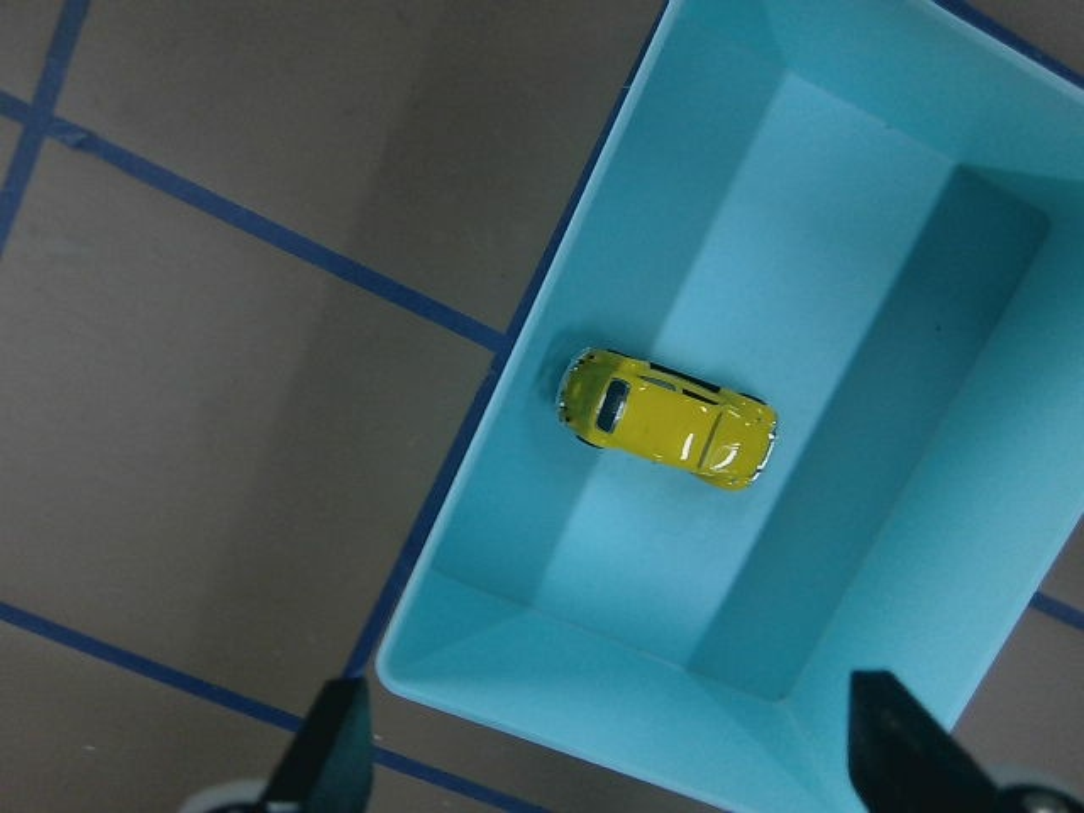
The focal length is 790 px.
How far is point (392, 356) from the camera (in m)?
0.391
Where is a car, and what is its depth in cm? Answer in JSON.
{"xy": [649, 410], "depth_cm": 36.3}
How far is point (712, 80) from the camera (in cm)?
36.8
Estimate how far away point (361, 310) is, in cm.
38.5
